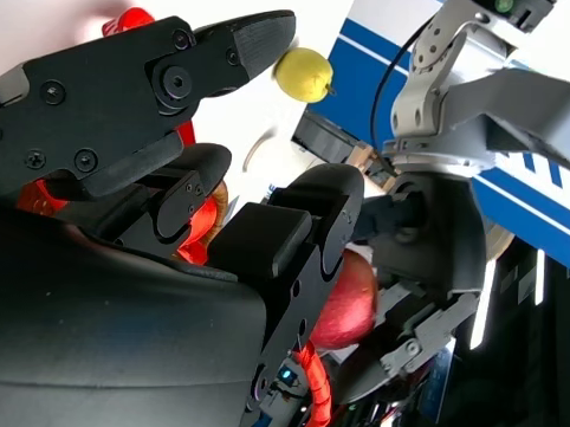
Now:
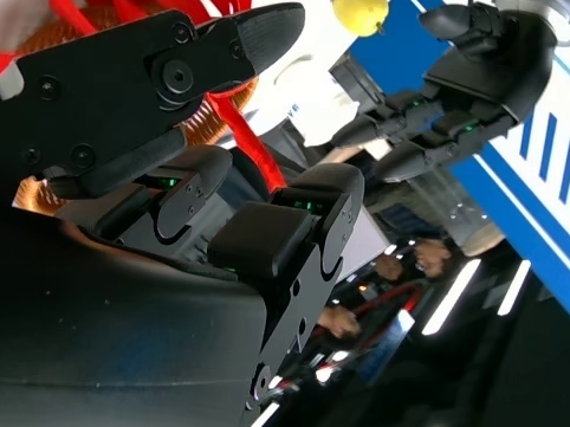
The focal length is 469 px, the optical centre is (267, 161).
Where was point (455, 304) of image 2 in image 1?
[489, 307]
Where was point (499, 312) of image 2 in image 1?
[535, 303]
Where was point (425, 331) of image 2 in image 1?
[471, 346]
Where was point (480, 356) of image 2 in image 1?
[534, 354]
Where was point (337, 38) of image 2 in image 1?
[291, 105]
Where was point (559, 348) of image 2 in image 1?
out of view
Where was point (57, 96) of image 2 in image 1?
on the gripper
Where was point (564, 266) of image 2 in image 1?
out of view
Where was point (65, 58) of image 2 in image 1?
on the gripper
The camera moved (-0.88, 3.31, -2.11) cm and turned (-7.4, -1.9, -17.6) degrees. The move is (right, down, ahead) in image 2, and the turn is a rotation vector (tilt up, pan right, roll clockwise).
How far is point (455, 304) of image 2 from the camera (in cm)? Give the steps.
Match in image 1: (489, 307)
Lens distortion: small
Corrected for the turn = (489, 307) rotated by (7.4, 1.9, 17.6) degrees = (454, 306)
Shift in y = 306 − 304 = 2 px, too small to triangulate
Depth ≈ 456.7 cm
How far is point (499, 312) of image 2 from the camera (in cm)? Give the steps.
Match in image 1: (535, 303)
Lens distortion: small
Corrected for the turn = (535, 303) rotated by (7.4, 1.9, 17.6) degrees = (499, 316)
Shift in y = 316 − 312 = 4 px, too small to triangulate
Depth ≈ 413.3 cm
